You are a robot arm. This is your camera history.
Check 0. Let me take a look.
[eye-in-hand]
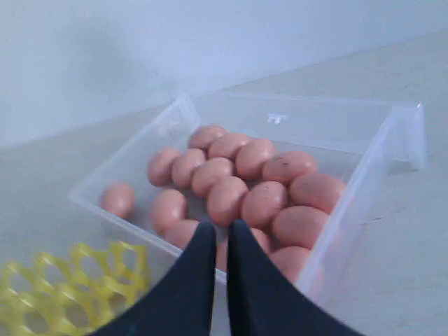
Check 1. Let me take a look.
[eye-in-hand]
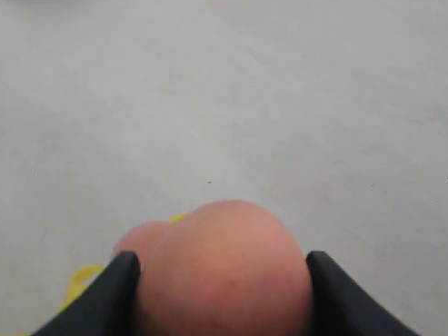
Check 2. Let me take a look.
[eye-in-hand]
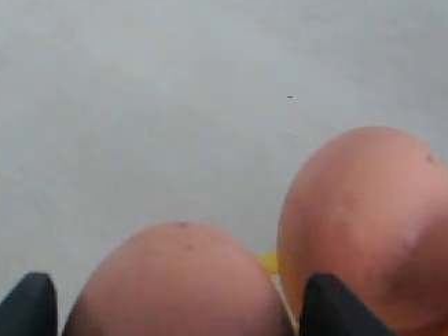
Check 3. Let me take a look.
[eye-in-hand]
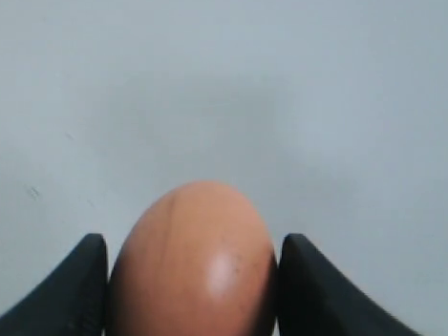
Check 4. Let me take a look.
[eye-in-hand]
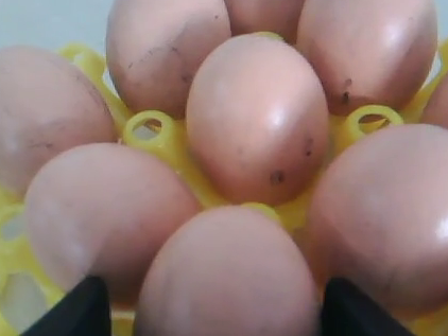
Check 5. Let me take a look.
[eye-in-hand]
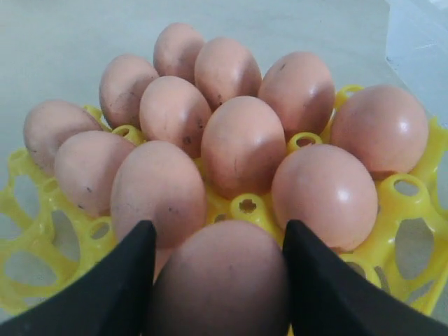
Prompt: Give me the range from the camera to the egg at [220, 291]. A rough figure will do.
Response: 89 mm

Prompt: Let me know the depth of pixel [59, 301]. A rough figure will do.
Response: 70 mm

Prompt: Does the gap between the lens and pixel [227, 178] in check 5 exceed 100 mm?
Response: yes

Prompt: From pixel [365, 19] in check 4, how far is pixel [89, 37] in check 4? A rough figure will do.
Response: 151 mm

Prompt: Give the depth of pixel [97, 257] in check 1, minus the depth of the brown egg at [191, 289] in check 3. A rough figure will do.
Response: 169 mm

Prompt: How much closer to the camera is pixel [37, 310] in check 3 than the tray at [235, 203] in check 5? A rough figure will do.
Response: 73 mm

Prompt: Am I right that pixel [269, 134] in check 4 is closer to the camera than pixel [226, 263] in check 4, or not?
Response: no

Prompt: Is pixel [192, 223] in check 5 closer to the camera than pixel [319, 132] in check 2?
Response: yes

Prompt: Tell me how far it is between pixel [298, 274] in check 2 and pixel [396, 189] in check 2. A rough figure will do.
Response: 28 mm

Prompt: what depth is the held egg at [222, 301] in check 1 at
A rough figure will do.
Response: 90 mm

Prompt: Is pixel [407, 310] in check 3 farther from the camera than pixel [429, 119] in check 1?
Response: yes

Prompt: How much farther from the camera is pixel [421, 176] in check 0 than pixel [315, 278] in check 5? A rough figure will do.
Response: 260 mm

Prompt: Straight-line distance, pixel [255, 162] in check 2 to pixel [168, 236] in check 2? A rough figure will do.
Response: 140 mm

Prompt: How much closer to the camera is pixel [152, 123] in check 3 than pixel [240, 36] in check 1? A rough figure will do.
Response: 82 mm

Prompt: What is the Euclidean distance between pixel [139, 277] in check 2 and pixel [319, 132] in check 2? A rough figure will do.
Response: 164 mm

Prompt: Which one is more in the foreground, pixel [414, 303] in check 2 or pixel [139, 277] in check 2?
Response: pixel [139, 277] in check 2

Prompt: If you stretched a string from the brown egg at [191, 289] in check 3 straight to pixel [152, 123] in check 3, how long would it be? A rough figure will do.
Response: 306 mm

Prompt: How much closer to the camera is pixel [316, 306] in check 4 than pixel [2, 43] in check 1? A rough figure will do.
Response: 414 mm

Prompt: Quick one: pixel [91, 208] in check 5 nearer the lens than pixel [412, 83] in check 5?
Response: yes

